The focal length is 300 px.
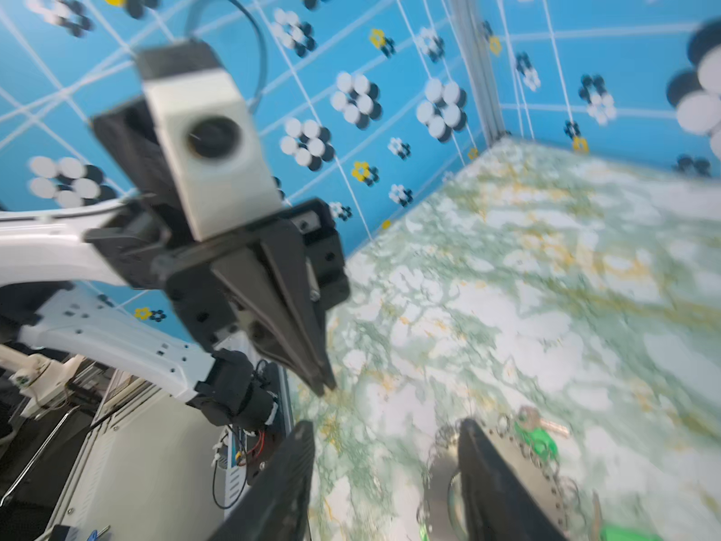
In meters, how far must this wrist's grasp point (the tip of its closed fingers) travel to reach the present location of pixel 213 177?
0.124

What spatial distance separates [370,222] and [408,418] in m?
0.504

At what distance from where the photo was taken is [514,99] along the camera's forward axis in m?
0.677

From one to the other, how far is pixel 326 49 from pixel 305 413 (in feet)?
2.132

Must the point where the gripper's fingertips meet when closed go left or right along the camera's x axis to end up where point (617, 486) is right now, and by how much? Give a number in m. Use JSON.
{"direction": "right", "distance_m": 0.233}

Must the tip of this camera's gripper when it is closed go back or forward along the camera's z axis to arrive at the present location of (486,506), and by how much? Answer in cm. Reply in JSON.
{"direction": "back", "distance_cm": 3.0}

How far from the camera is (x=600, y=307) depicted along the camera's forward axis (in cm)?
36.9

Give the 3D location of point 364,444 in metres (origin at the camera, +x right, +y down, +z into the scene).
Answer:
(0.009, 0.228, 0.431)

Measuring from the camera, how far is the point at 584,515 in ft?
0.884

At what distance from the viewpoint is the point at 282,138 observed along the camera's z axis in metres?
0.658

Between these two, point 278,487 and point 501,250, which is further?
point 501,250

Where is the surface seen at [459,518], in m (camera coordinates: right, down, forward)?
(0.107, 0.247, 0.321)

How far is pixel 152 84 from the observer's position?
0.380 feet

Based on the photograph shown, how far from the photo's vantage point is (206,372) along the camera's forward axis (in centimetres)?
46.2

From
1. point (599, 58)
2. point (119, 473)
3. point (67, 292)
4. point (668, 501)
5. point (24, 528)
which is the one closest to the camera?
point (668, 501)

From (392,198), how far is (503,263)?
381mm

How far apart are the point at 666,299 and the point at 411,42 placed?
0.644 metres

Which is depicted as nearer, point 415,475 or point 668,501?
point 668,501

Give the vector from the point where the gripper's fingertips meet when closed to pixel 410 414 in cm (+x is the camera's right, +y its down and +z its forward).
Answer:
(6.5, 13.9, 32.5)

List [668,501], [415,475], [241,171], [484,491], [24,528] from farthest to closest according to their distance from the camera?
[24,528] > [415,475] > [668,501] > [241,171] > [484,491]

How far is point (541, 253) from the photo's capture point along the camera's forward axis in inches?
18.36

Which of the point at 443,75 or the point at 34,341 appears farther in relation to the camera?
the point at 443,75

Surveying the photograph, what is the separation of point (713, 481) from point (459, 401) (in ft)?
0.760

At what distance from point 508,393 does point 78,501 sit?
0.896 m

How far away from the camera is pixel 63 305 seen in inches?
15.48

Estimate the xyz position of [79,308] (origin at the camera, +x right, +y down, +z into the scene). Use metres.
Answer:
(-0.340, 0.043, 0.403)

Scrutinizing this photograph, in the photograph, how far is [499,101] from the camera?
727mm
